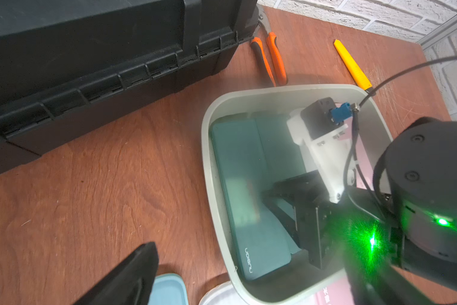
Q1. Work out how far left or right the storage box @ (296, 280) is from the claw.
1: 5.5 cm to the left
2: 5.5 cm to the right
A1. 2: 5.5 cm to the right

Q2. For this image, determine the depth of the storage box @ (296, 280).
1: 42.5 cm
2: 70.7 cm
3: 25.6 cm
A2. 3: 25.6 cm

